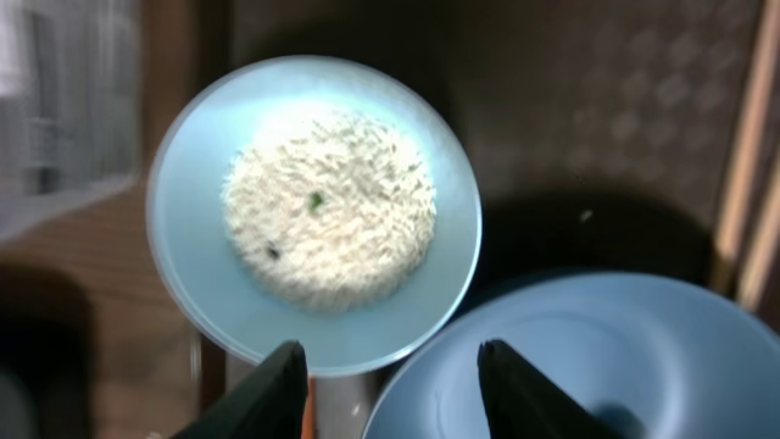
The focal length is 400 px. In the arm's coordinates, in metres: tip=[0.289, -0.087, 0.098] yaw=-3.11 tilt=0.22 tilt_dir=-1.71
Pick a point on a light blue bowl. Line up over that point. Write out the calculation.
Light blue bowl: at (356, 340)
Spot straight below the gripper: (384, 252)
Gap right in the image ≈ -0.012 m
Gap up in the image ≈ -0.037 m
Image right, in the arm's axes = (cos(yaw), sin(yaw)) = (cos(-3.11), sin(-3.11)) = (-1.000, -0.032)
Image up, in the arm's axes = (-sin(yaw), cos(yaw)) = (0.032, -1.000)
Move = gap right × image right + gap up × image up = -0.012 × (-1.000, -0.032) + (-0.037) × (0.032, -1.000) = (0.011, 0.037) m
Goal = tip + move = (0.289, -0.087) + (0.011, 0.037) = (0.300, -0.050) m
Length of the move = √(0.011² + 0.037²) = 0.039 m
Lined up already (within 0.02 m)? 0.039 ≥ 0.02, so no
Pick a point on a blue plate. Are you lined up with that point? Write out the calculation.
Blue plate: at (651, 349)
Spot straight below the gripper: (384, 252)
Gap right in the image ≈ 0.138 m
Gap up in the image ≈ -0.056 m
Image right, in the arm's axes = (cos(yaw), sin(yaw)) = (cos(-3.11), sin(-3.11)) = (-1.000, -0.032)
Image up, in the arm's axes = (-sin(yaw), cos(yaw)) = (0.032, -1.000)
Move = gap right × image right + gap up × image up = 0.138 × (-1.000, -0.032) + (-0.056) × (0.032, -1.000) = (-0.140, 0.052) m
Goal = tip + move = (0.289, -0.087) + (-0.140, 0.052) = (0.149, -0.035) m
Length of the move = √((-0.140)² + 0.052²) = 0.149 m
Lined up (within 0.02 m)? 0.149 ≥ 0.02, so no
